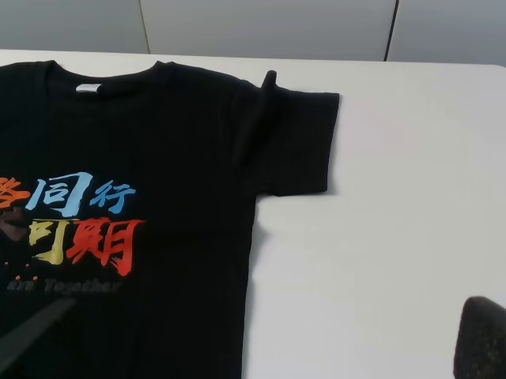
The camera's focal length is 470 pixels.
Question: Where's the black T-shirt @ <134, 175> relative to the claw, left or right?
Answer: Left.

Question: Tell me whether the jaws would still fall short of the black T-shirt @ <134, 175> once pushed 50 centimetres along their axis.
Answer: No.

